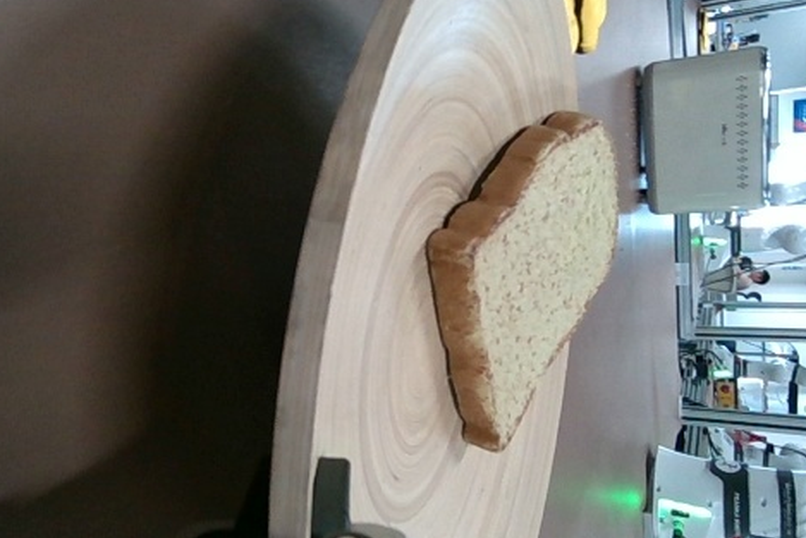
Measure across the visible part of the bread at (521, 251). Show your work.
Physical span ≈ 12.1 cm
Opposite edges: (449, 374), (597, 122)
Span in pixels = √((597 - 449)² + (374 - 122)²) = 292 px
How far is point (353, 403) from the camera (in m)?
0.19
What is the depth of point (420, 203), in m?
0.21
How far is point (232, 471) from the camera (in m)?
0.21
